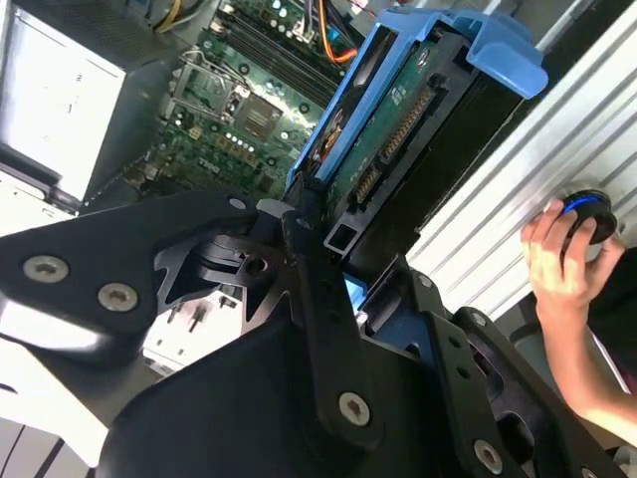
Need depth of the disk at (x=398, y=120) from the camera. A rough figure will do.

It's roughly 11 cm from the lens.

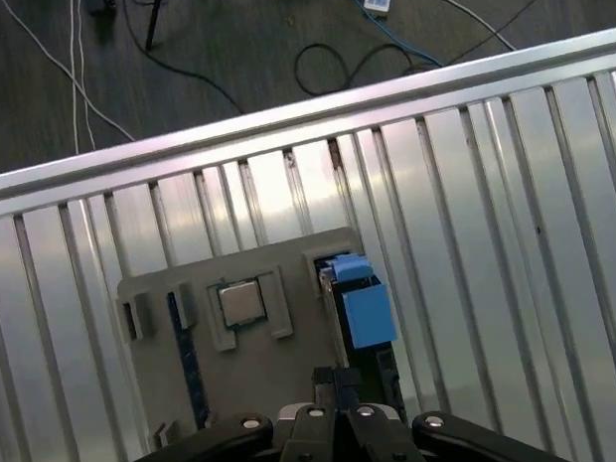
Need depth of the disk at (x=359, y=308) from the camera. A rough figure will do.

It's roughly 18 cm from the lens.

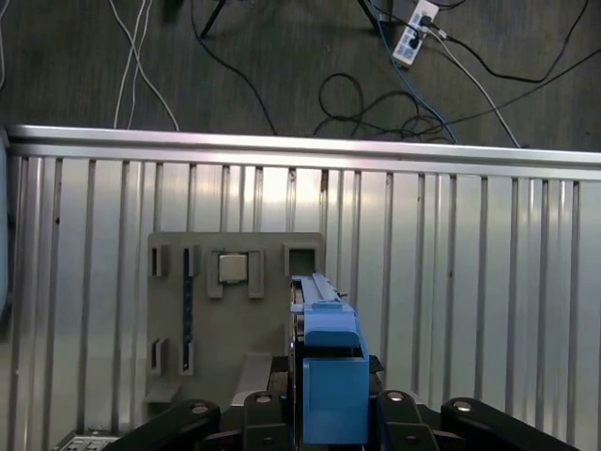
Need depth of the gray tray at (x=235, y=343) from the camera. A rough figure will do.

It's roughly 44 cm from the lens.

